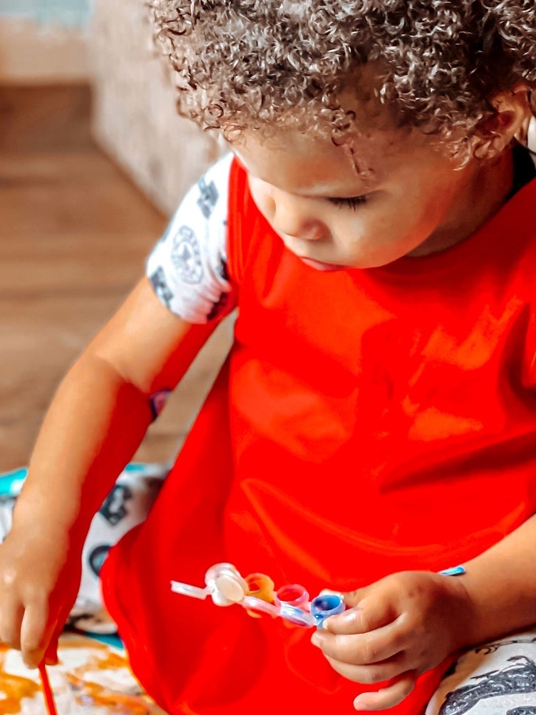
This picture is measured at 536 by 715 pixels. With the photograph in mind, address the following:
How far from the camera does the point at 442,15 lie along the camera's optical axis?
0.65 metres

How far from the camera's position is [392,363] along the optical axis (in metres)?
0.80

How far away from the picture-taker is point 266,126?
2.17 ft

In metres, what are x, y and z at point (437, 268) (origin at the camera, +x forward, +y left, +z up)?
(0.78, -0.09, 0.05)

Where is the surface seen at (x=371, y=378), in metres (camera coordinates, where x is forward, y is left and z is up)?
(0.81, -0.06, -0.01)

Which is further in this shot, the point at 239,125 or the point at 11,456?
the point at 11,456

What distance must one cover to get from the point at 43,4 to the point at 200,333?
49.6 inches

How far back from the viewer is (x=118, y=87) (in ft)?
5.79

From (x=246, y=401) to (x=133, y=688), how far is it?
0.20 metres

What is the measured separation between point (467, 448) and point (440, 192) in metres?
0.17

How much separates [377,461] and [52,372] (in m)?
0.64

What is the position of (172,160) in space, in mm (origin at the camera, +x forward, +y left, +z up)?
(1628, 111, 226)

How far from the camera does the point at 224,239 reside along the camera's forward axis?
0.85 metres

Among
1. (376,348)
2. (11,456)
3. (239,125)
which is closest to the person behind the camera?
(239,125)

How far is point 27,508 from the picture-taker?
83 cm

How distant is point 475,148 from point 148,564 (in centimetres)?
34

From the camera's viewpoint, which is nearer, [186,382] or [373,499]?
[373,499]

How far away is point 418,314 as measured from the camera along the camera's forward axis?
2.59ft

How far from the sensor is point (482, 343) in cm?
78

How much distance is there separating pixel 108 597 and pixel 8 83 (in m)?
1.36

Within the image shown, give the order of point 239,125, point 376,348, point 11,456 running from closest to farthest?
point 239,125
point 376,348
point 11,456

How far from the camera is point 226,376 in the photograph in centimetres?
92
